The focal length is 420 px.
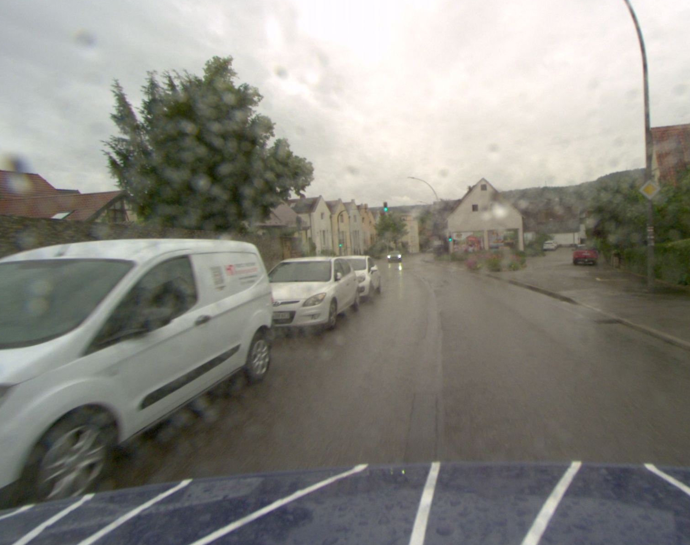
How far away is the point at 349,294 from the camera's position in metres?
10.3

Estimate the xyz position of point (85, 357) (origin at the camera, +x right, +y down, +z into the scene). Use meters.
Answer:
(-1.64, 0.55, 3.23)

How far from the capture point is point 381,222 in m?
75.4

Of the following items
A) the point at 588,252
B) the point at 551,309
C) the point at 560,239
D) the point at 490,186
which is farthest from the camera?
the point at 560,239

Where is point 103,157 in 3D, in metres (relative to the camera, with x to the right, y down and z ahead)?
(-6.97, -3.53, 14.39)

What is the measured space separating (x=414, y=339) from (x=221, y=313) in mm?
4046

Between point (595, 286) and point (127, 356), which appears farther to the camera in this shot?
point (595, 286)

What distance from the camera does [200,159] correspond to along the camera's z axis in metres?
14.1

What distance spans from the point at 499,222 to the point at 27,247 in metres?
45.6

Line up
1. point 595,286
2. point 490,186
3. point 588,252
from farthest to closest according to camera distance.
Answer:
point 490,186, point 588,252, point 595,286

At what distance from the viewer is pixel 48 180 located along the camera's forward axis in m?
42.5

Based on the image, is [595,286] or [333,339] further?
[595,286]

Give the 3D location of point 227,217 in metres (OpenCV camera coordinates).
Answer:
(-3.91, -1.97, 16.07)

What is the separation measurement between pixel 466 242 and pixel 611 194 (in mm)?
32123

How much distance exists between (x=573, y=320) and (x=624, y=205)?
959cm

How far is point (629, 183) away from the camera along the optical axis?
17.3 m

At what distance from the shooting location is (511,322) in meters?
8.84

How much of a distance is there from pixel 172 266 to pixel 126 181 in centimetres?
1203

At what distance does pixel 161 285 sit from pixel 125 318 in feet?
1.76

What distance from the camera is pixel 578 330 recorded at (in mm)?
7349

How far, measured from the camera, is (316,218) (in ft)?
208

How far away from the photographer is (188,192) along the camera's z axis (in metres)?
14.6
